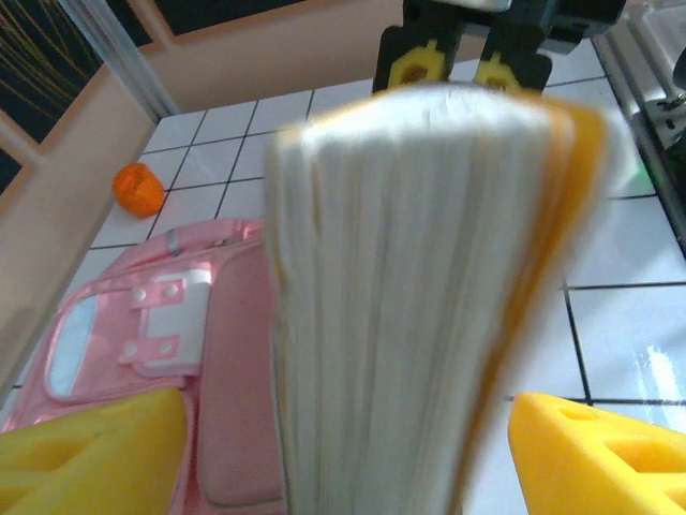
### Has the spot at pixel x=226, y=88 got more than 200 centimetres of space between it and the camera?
No.

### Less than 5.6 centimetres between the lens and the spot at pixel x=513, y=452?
No.

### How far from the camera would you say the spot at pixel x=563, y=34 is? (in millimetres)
180 millimetres.

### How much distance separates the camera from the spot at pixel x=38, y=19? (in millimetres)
600 millimetres.

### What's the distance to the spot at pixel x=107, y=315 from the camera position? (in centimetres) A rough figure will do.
43 centimetres.

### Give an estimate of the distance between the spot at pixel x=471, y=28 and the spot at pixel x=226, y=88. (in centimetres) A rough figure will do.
68 centimetres.

